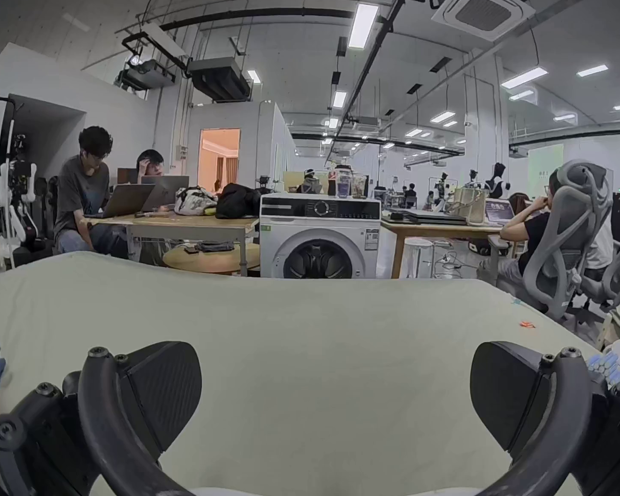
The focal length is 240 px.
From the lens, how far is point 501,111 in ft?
14.00

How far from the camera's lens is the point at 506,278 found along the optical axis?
108.7 centimetres

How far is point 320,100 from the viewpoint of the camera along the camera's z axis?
23.852 feet

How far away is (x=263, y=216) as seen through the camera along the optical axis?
3.692 feet

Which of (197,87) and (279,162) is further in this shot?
(279,162)

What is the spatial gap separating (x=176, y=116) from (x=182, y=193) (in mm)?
5240

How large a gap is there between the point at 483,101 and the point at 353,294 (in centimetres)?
679.2

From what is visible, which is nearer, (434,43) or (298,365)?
(298,365)

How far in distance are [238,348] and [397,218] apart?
101.1 centimetres

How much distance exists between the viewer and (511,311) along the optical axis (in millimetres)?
552

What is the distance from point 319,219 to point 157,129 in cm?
580.8

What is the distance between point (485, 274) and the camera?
130.3 centimetres

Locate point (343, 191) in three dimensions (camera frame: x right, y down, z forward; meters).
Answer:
(0.170, -0.288, 1.208)

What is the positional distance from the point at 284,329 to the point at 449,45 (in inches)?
289.26

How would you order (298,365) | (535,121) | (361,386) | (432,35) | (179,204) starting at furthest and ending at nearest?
1. (535,121)
2. (432,35)
3. (179,204)
4. (298,365)
5. (361,386)

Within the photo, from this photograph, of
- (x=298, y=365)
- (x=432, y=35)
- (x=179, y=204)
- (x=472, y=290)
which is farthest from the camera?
(x=432, y=35)

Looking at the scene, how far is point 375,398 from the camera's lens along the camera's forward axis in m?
0.33

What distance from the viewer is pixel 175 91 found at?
14.758 feet

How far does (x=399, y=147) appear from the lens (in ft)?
23.47

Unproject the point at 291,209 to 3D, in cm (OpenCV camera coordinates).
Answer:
(-8.6, -17.5, 111.8)

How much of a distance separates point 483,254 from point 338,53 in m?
6.58

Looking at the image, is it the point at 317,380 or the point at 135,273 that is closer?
the point at 317,380

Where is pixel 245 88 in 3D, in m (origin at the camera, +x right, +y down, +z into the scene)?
(-1.667, -3.815, 4.944)
